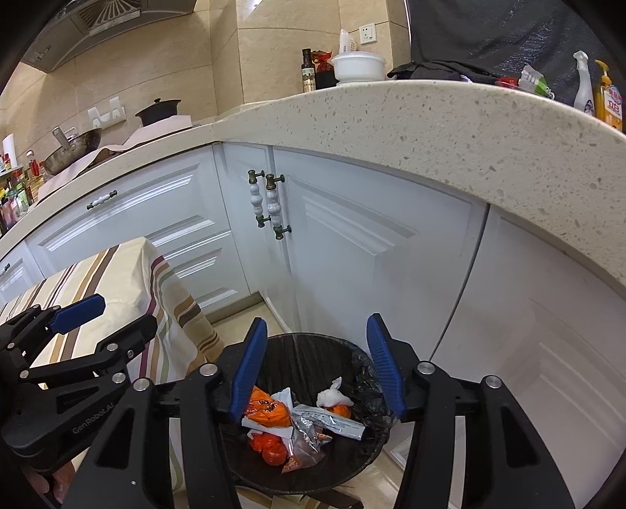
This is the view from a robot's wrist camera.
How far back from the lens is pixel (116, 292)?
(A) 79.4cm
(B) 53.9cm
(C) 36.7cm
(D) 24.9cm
D
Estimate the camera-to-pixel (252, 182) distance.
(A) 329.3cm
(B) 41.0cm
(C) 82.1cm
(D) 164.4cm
B
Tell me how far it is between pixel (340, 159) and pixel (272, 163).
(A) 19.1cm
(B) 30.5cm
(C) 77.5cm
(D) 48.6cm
A
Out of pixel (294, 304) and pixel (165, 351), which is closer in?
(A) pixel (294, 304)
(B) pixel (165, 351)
B
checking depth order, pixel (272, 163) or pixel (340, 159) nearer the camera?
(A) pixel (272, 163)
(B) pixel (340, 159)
B
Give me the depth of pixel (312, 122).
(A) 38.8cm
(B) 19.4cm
B
